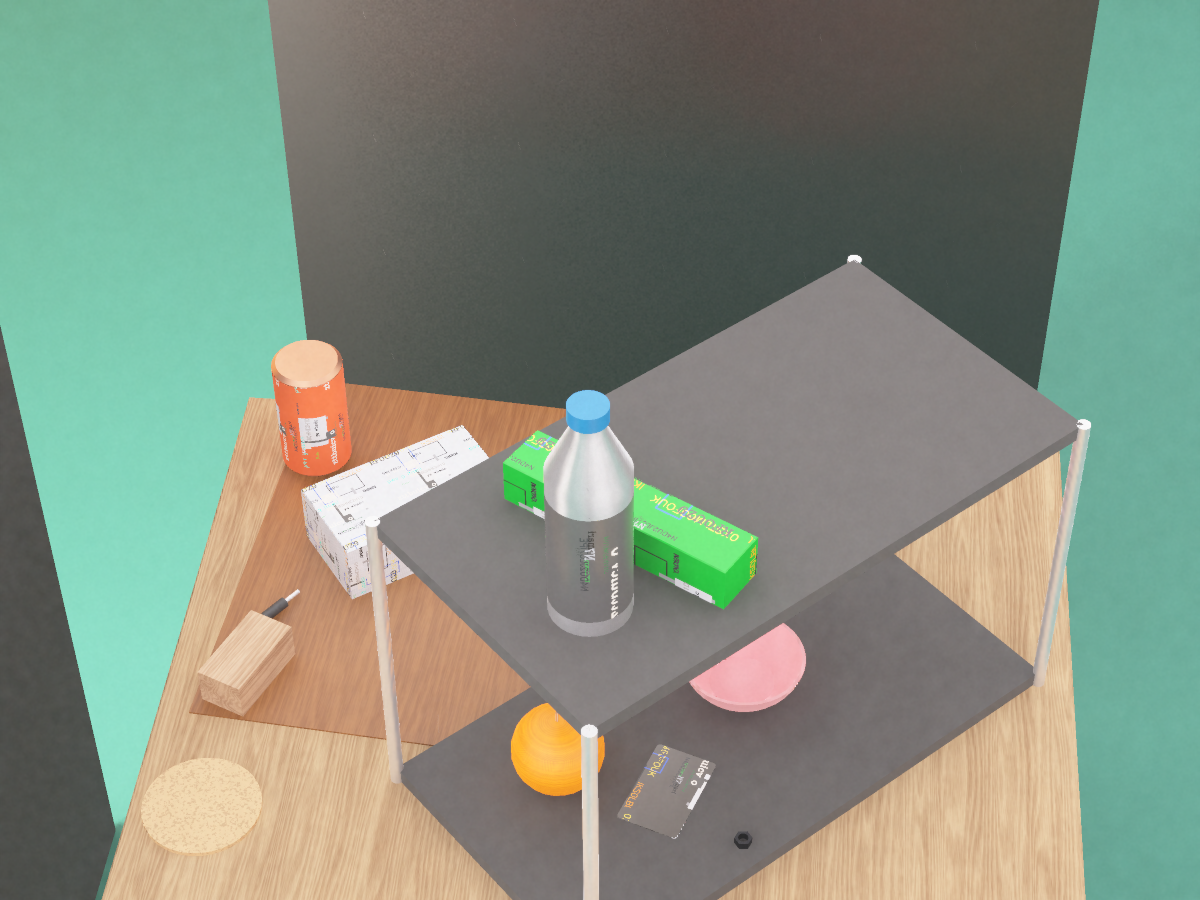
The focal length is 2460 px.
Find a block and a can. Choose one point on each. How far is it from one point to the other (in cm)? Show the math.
Block: at (246, 663), depth ≈ 212.2 cm
Can: at (311, 407), depth ≈ 227.4 cm
Gap in the image plane ≈ 22.7 cm
Depth gap = 227.4 − 212.2 = 15.2 cm
Distance = √(gap in the image plane² + depth gap²) = √(22.7² + 15.2²) = 27.3 cm
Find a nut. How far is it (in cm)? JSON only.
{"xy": [743, 836], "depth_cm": 201.1}
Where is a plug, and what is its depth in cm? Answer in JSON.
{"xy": [279, 605], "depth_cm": 220.7}
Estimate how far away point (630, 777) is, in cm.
206.0
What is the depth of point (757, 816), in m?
2.029
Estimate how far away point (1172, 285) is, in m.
3.686
